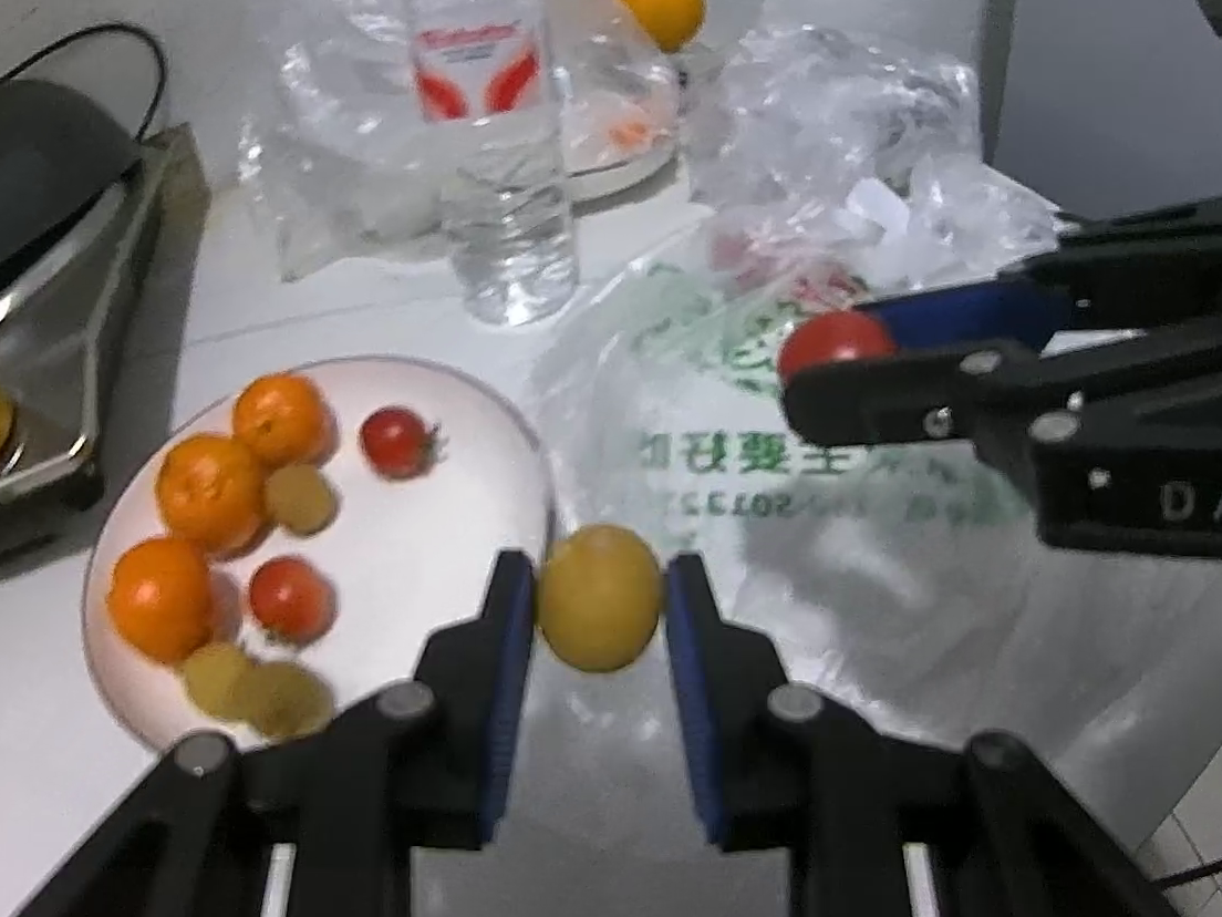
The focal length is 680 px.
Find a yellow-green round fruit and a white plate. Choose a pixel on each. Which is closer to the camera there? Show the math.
Yellow-green round fruit: at (600, 612), depth ≈ 11.1 cm
White plate: at (478, 422), depth ≈ 25.0 cm
Compare the depths: 11.1 < 25.0
Closer: yellow-green round fruit
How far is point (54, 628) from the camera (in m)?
0.21
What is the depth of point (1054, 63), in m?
0.48
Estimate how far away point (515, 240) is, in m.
0.31
